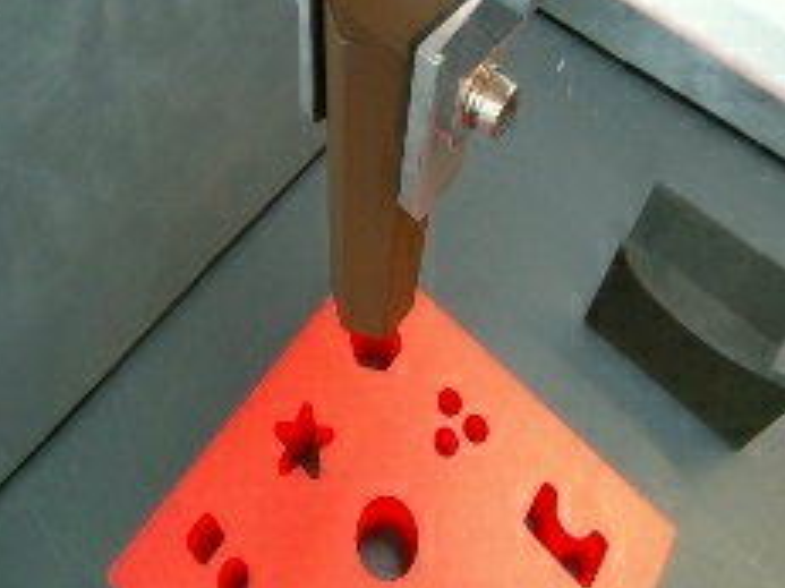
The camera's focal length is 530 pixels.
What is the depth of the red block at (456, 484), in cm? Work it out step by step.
Physical size ≈ 26.6 cm
Endpoints: (181, 484), (626, 484)
Apparent size = 626 − 181 = 445 px
Distance = focal length × physical size ÷ apparent size = 530 × 26.6 ÷ 445 = 31.7 cm
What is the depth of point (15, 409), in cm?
36.7
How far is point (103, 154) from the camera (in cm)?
39.7
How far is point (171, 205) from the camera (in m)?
0.43
